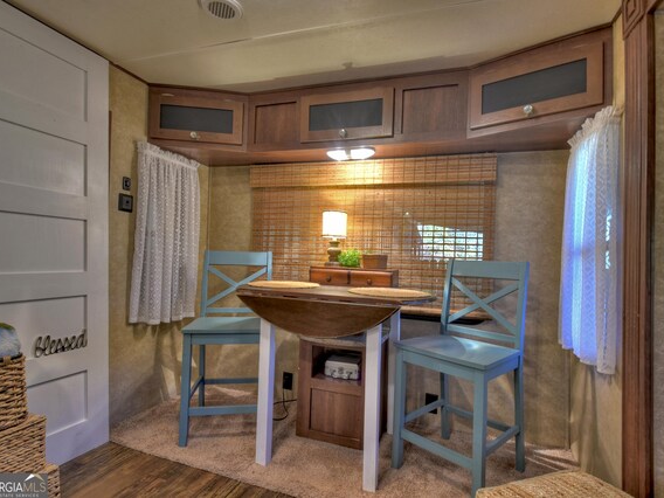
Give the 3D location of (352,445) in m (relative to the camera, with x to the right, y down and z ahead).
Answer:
(0.11, 1.07, 1.99)

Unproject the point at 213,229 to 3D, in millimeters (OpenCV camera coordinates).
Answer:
(-914, -149, 2887)

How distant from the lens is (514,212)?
2157 millimetres

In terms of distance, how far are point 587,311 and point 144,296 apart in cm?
238

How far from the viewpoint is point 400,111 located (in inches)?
80.9

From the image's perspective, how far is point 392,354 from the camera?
2.01m

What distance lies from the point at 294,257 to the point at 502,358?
1.54 m

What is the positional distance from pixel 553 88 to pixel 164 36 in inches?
73.2

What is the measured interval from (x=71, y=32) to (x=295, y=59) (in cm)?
106

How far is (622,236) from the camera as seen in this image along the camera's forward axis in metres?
1.32

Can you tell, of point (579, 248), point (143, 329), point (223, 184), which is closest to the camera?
point (579, 248)

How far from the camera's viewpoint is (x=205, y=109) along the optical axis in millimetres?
2370

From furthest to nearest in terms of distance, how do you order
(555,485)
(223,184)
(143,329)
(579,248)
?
(223,184)
(143,329)
(579,248)
(555,485)

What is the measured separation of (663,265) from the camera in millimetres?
1145

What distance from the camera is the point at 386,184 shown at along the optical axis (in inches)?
95.8

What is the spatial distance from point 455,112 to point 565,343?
1.30 meters

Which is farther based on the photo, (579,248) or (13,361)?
(579,248)

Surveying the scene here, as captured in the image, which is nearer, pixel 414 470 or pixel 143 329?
pixel 414 470

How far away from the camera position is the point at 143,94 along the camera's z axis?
232cm

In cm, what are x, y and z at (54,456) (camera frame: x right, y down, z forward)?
(-134, 100, 183)

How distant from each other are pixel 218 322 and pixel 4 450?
44.3 inches

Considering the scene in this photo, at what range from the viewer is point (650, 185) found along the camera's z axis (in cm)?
116

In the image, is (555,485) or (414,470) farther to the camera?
(414,470)
